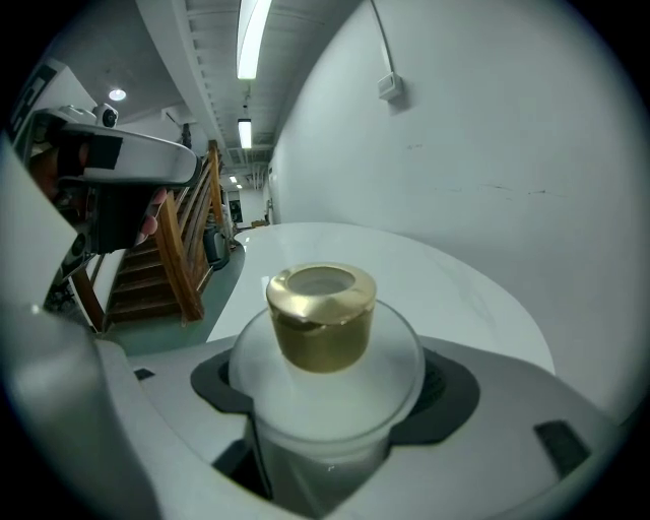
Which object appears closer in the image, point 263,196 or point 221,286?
point 221,286

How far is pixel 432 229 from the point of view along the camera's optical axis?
0.42m

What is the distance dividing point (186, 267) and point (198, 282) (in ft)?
2.07

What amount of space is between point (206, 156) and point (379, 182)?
9.495 ft

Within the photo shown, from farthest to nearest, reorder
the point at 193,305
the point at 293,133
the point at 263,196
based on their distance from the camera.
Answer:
the point at 263,196 → the point at 293,133 → the point at 193,305

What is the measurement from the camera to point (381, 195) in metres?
0.60

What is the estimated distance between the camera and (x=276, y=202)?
10.480ft

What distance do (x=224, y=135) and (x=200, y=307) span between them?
133.36 inches

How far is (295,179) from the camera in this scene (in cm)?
172.8

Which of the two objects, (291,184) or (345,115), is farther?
(291,184)

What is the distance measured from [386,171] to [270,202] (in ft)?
12.88

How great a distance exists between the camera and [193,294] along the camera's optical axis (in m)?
1.12

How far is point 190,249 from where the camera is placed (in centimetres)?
151.9

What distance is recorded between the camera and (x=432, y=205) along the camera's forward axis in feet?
1.34

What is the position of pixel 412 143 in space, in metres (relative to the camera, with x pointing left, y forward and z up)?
(-0.288, 0.404, 0.383)

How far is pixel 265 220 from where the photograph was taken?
13.904ft

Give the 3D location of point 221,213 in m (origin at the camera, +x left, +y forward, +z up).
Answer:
(2.066, 2.637, 0.877)
